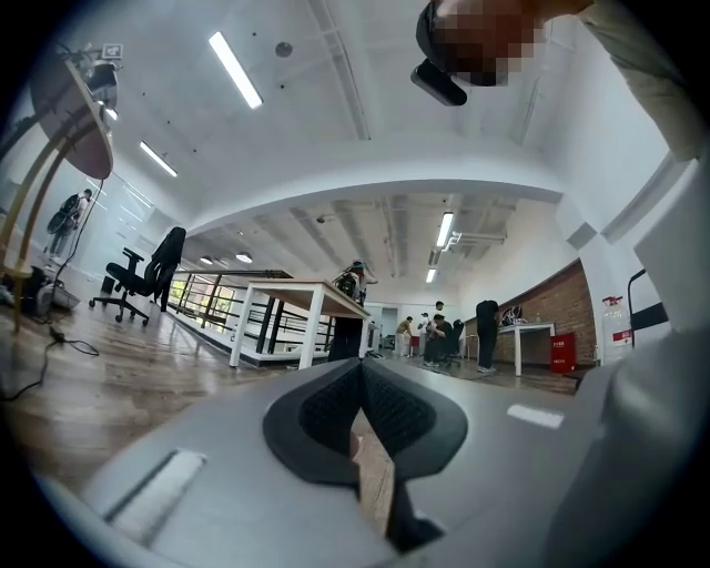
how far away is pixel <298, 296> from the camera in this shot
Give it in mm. 1755 mm
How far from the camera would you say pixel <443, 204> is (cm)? 444.2 cm
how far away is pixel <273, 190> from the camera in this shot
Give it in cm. 333.8 cm
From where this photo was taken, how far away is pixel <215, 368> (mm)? 1045 mm
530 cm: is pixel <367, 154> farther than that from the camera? no
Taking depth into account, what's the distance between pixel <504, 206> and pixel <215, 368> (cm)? 638.2 cm
